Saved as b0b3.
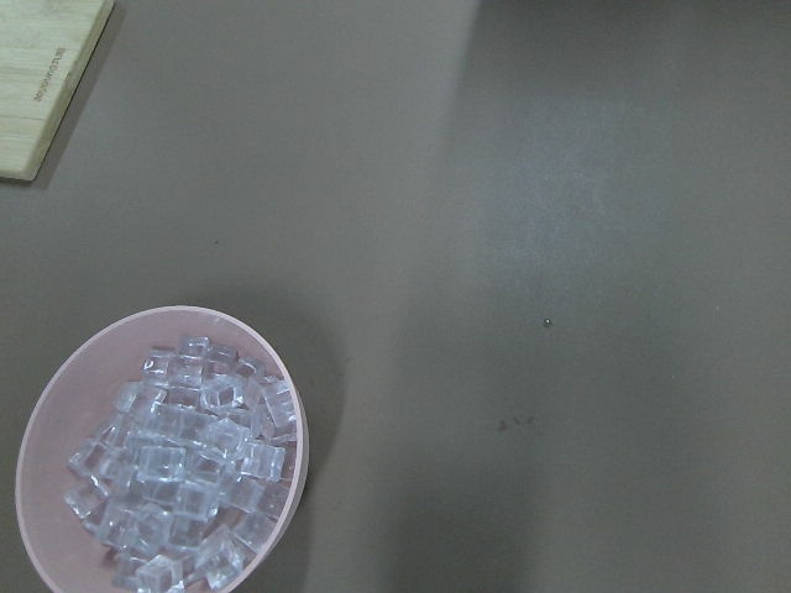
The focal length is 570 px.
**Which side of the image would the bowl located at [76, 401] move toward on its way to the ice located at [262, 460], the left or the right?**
right

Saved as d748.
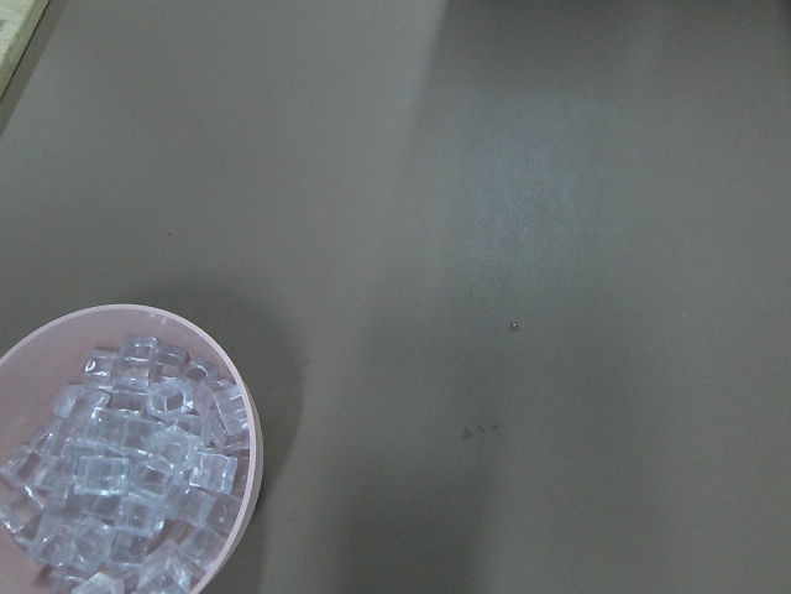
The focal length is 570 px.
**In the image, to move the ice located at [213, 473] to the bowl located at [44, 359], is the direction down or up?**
up

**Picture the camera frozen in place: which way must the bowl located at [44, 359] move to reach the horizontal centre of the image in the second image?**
right

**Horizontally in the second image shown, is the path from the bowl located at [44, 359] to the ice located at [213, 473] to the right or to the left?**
right

